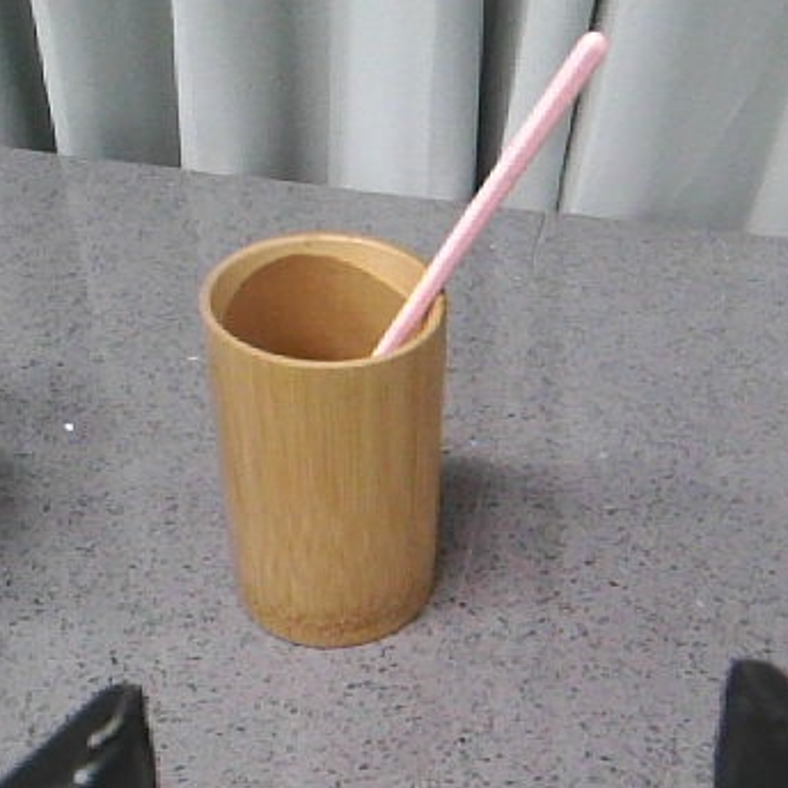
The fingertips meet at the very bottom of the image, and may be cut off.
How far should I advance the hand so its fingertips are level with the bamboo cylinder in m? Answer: 0.226 m
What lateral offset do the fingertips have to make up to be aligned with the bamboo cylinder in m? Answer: Left 0.036 m
